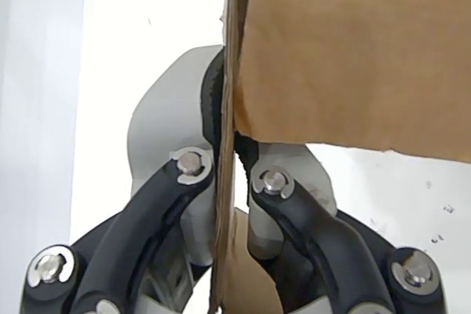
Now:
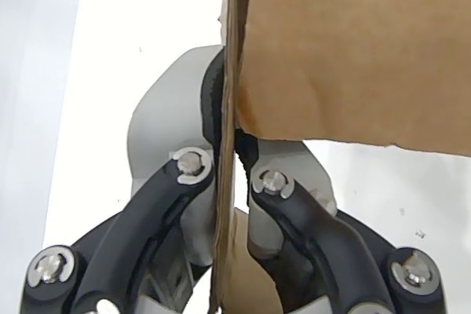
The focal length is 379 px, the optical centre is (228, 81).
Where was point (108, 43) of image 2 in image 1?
[119, 16]
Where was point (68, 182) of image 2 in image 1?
[90, 158]
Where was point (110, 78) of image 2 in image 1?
[123, 52]
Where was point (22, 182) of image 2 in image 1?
[56, 154]
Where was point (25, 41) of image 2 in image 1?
[47, 17]
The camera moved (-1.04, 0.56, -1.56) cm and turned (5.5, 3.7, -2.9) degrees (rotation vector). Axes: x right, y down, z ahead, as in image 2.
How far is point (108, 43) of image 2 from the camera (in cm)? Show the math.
Same point in image 1: (119, 16)
Lens distortion: small
Without the rotation = (119, 16) rotated by (-5.5, -3.7, 2.9) degrees = (96, 46)
Shift in x = 96 - 108 = -12 px
Pixels from centre = 96 - 228 = -132 px
Depth = (focal length * move right - pixels from centre * move ahead) / shift = (379 * (-1.04) - (-132) * (-1.56)) / (-12) = (-394.16 - 205.92) / (-12) = -600.08 / (-12) = 50.0 cm
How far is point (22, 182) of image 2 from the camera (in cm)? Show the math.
Same point in image 1: (56, 154)
Lens distortion: too large to triangulate
Estimated depth: about 165.4 cm
